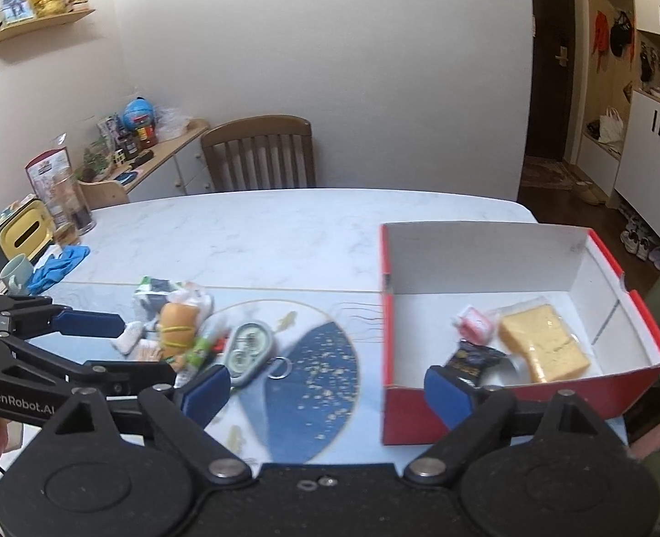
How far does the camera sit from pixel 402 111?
3.766 feet

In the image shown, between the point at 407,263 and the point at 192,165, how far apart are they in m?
1.042

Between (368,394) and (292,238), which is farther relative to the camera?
(292,238)

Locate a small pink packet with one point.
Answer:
(473, 323)

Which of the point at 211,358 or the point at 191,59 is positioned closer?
the point at 211,358

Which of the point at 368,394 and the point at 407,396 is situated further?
the point at 368,394

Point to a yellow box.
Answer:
[25, 229]

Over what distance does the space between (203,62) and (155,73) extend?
9.21 inches

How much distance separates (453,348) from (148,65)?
148.1 centimetres

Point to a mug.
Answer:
(16, 273)

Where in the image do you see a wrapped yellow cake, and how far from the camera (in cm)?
[542, 339], 31.0 cm

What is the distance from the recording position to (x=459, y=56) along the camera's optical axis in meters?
0.975

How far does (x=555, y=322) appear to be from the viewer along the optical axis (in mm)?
326

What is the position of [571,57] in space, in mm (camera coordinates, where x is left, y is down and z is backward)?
(-1985, -1798, -1878)

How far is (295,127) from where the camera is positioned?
1.137 metres

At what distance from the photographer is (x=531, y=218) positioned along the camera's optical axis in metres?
0.543

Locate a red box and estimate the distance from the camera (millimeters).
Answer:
[410, 418], 237 millimeters

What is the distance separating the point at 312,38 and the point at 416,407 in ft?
3.970

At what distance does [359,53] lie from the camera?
102.8 centimetres

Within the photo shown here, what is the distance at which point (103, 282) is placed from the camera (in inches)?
20.91

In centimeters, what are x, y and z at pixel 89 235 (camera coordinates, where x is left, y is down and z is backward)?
(60.1, -9.3, -69.6)

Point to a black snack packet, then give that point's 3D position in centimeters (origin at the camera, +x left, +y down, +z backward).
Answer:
(473, 360), at (-14.2, 8.8, -30.6)

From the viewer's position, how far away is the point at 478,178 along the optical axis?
49.65 inches
